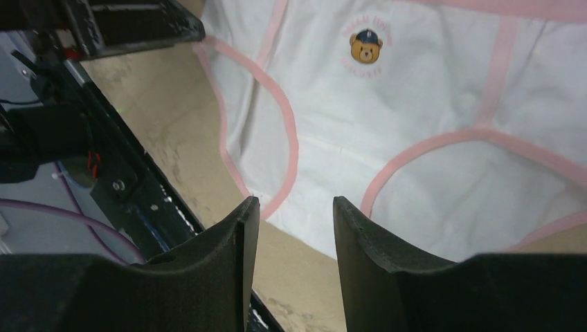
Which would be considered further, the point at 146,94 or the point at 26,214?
the point at 26,214

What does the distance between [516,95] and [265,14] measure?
179 millimetres

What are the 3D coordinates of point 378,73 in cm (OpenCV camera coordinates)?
(5.4, -6.7, 20.5)

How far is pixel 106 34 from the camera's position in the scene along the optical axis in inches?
6.96

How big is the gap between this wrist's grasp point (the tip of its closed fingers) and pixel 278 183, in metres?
0.122

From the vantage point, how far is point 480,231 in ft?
0.678

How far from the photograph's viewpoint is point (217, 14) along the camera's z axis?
246 mm

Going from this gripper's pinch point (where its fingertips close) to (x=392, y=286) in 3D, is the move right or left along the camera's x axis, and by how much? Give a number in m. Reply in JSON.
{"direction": "right", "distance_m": 0.019}

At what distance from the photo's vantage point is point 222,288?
0.254 ft

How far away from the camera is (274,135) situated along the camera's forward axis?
25.7 cm

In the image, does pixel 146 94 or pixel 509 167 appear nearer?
pixel 509 167

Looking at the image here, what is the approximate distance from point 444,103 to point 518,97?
3.9cm

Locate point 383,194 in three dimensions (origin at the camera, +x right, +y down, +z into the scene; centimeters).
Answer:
(6.5, 1.8, 23.0)

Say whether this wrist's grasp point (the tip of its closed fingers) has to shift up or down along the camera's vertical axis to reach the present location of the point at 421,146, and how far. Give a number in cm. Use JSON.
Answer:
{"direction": "up", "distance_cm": 3.2}

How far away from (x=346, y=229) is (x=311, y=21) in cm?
16.7

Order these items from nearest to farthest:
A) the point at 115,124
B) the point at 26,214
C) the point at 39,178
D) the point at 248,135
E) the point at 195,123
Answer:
the point at 248,135
the point at 195,123
the point at 115,124
the point at 39,178
the point at 26,214

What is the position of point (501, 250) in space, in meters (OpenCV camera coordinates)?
(0.138, 0.054, 0.204)

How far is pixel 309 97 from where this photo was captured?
0.233 m

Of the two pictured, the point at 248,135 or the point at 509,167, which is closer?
the point at 509,167

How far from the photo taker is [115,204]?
0.383 meters

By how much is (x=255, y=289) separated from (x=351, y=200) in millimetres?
162

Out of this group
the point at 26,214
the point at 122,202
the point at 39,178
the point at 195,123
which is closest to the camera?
the point at 195,123

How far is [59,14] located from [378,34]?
0.626 ft

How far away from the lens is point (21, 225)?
55.1 centimetres

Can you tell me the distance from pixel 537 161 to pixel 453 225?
0.065 meters

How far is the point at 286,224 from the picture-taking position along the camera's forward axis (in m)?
0.281

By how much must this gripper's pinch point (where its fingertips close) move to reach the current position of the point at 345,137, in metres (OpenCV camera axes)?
(0.037, -0.040, 0.080)
